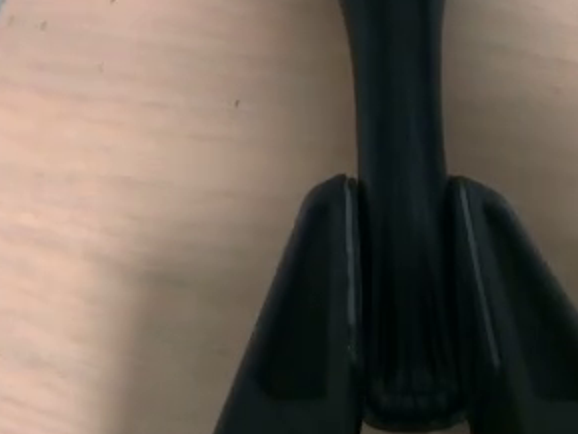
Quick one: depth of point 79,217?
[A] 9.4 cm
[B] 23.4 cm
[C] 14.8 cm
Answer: [C]
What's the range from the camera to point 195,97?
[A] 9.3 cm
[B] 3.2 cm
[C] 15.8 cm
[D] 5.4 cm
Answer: [C]
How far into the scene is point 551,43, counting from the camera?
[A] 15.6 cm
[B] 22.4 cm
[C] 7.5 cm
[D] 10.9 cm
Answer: [A]
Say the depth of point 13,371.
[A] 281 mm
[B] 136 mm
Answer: [B]
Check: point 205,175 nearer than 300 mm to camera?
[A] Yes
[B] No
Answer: [A]
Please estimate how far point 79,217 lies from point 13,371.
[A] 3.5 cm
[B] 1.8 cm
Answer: [A]
